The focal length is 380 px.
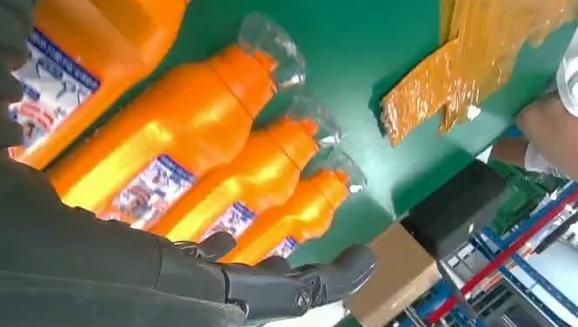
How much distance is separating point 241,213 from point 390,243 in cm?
57.5

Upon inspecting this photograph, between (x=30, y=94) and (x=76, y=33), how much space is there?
3.7 cm

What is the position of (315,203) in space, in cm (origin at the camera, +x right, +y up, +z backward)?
(3.0, -4.8, -44.3)

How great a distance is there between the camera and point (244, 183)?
0.33m

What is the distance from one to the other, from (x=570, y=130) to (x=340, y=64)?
646 millimetres

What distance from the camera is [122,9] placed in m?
0.17

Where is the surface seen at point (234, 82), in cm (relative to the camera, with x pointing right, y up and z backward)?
(-3.8, 5.6, -26.0)

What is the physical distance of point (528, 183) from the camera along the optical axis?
2691 mm

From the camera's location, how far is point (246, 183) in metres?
0.33

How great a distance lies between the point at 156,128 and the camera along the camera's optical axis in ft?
0.80

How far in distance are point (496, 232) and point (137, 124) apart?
2865mm

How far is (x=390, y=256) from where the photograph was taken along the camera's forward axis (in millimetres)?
831

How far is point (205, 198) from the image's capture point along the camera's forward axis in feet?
1.05

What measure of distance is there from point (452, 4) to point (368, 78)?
121 millimetres

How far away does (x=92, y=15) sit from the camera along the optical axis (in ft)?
0.56

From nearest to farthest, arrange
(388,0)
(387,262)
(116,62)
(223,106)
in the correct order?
(116,62) < (223,106) < (388,0) < (387,262)

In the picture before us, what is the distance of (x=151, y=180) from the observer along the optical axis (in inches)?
10.04

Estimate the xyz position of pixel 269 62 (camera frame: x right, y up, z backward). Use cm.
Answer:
(-1.5, 7.3, -27.2)

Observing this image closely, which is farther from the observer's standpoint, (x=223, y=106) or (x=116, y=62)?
(x=223, y=106)

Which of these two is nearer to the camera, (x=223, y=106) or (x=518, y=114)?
(x=223, y=106)

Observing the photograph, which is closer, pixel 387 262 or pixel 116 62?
pixel 116 62

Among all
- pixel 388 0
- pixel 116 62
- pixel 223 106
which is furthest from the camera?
pixel 388 0

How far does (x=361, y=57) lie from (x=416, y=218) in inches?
21.77
